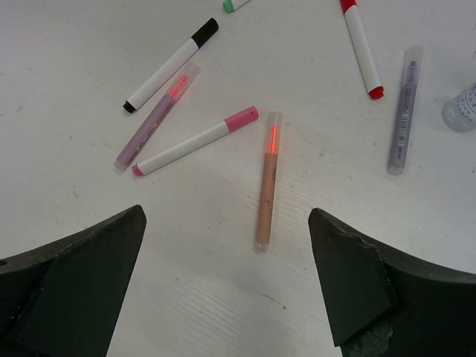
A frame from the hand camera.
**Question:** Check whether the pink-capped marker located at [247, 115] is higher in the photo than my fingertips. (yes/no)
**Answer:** Yes.

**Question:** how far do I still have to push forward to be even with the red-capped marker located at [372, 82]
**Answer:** 0.150 m or so.

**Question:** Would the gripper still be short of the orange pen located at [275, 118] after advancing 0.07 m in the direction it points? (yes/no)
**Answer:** Yes.

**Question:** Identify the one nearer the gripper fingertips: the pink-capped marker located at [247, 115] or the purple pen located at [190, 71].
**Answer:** Nearer: the pink-capped marker

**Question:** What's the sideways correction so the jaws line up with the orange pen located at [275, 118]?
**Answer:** Close to 0.039 m to the right.

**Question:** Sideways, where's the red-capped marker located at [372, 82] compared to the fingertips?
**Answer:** Probably 0.124 m to the right.

